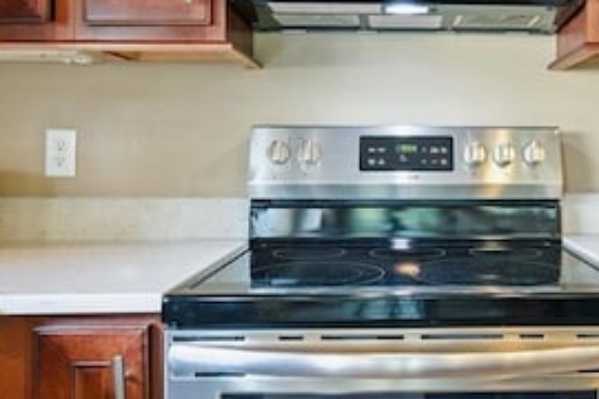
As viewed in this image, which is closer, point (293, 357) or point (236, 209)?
point (293, 357)

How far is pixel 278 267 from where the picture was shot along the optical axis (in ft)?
4.92

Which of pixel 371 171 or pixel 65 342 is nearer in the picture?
pixel 65 342

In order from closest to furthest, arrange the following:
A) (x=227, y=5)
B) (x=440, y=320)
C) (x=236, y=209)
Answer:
(x=440, y=320) < (x=227, y=5) < (x=236, y=209)

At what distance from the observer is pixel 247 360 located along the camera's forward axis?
120 centimetres

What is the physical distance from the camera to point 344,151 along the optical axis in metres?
1.77

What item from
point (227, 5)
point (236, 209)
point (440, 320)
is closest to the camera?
point (440, 320)

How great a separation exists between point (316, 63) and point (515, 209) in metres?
0.62

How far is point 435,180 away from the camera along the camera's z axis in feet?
5.68

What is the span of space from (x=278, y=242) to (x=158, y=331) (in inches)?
22.5

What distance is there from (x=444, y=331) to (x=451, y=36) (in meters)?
0.89

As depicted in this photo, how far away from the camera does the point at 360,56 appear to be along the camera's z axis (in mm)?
1806

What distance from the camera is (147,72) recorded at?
188 cm

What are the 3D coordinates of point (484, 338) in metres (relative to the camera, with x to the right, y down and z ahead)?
(0.31, 0.23, 1.16)

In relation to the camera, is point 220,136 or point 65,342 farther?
point 220,136

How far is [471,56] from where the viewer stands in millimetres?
1769

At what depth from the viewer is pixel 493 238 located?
1.71m

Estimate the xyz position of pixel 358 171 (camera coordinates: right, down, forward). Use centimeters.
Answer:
(15, -7, 176)

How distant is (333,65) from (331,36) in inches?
2.9

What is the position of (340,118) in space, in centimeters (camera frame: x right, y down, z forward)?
(11, -21, 182)

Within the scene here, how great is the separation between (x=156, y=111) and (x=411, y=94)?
25.3 inches

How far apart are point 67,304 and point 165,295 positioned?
0.15 m

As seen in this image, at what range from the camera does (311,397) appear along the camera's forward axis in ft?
3.98
